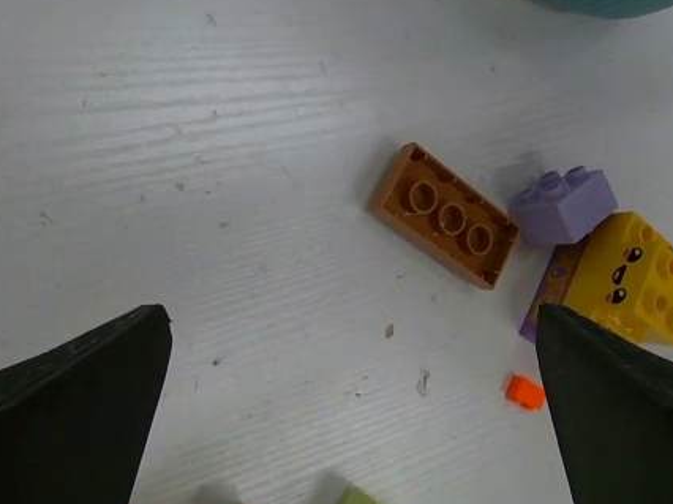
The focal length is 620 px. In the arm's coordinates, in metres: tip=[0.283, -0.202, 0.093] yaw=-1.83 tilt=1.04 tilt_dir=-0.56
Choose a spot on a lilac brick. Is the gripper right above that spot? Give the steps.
Lilac brick: pixel (560, 209)
Where the gripper would land: (251, 310)
Gap right in the image ≈ 0.120 m
Gap up in the image ≈ 0.040 m
Image right, in the arm's axes = (cos(yaw), sin(yaw)) = (cos(-1.83), sin(-1.83)) = (-0.256, -0.967)
Image up, in the arm's axes = (-sin(yaw), cos(yaw)) = (0.967, -0.256)
Move = gap right * image right + gap up * image up = 0.120 * (-0.256, -0.967) + 0.040 * (0.967, -0.256) = (0.008, -0.126) m
Target = tip + move = (0.283, -0.202) + (0.008, -0.126) = (0.291, -0.328) m
Distance to move = sqrt(0.008^2 + (-0.126)^2) = 0.126 m
Lined up (within 0.02 m)? 0.126 >= 0.02, so no
